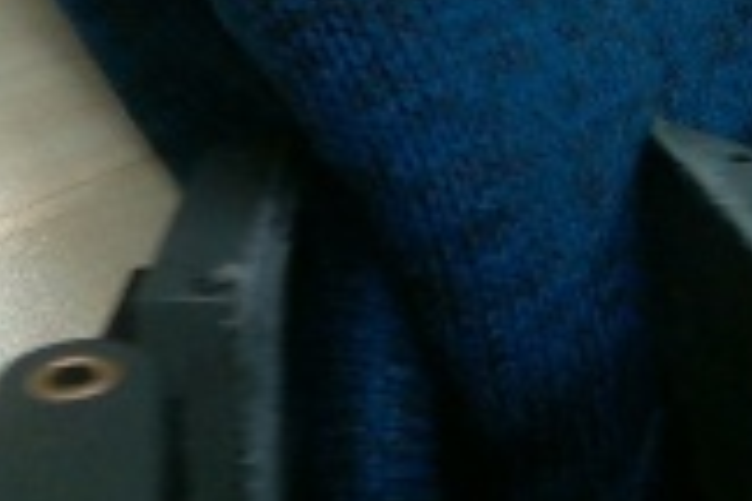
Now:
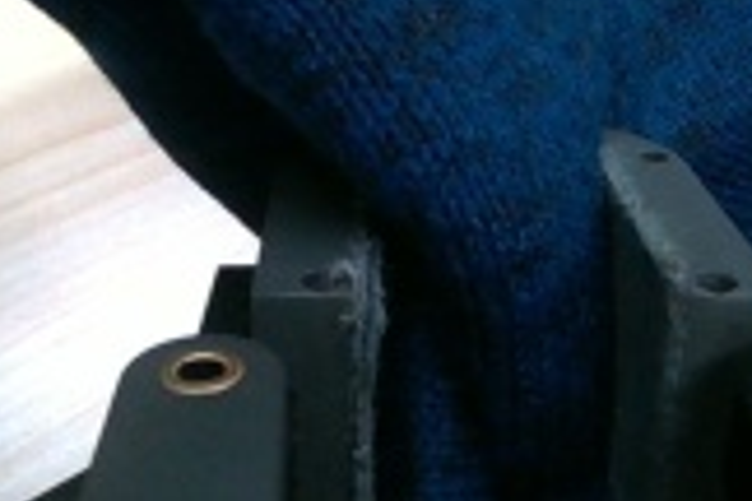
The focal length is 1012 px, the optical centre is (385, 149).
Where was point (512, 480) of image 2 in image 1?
moved
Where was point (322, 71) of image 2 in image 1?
moved
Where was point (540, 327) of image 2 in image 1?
moved
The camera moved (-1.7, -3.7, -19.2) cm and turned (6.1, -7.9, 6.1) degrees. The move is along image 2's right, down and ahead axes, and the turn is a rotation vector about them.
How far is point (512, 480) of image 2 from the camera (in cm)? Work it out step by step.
In image 1: it moved, so can't triangulate
Depth by eye ≈ 8.8 cm
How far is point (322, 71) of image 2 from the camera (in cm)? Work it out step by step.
In image 1: it moved, so can't triangulate
Depth by eye ≈ 8.1 cm
